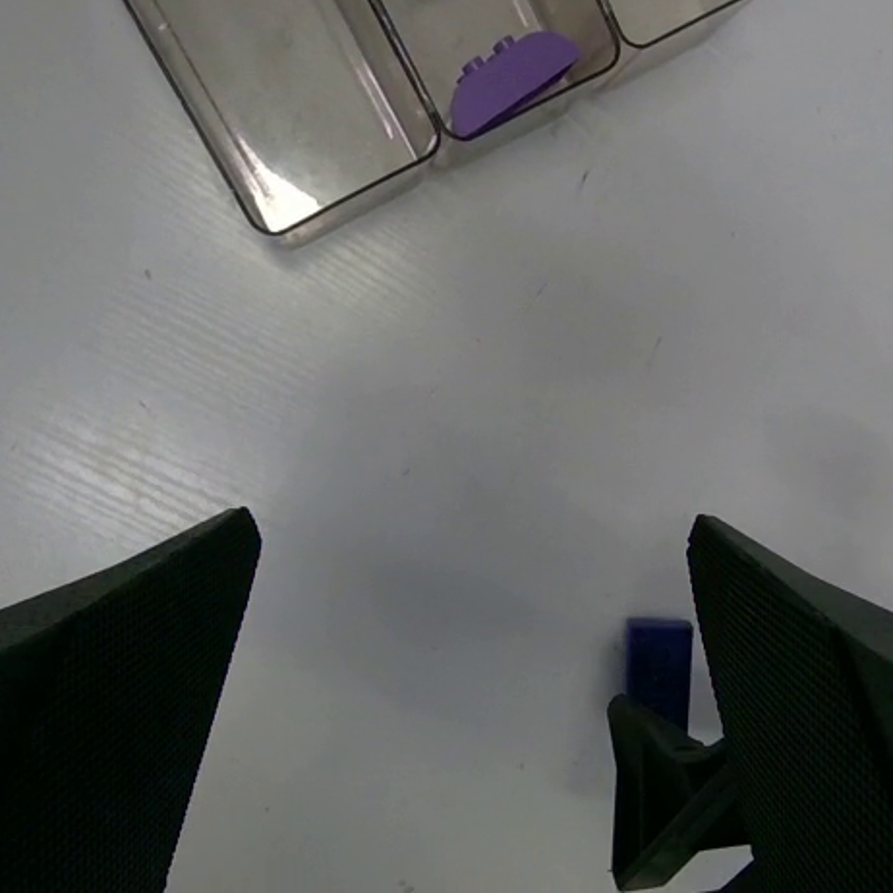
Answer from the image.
What's your best estimate of how long the chunkier purple brick at <495, 86> is in mm? Format: JSON
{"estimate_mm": 57}
What gripper opening do I need for the chunkier purple brick at <495, 86> in mm? Format: JSON
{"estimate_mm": 25}
I'd like the distance from the camera to the chunkier purple brick at <495, 86>. Use mm. Format: JSON
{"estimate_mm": 301}
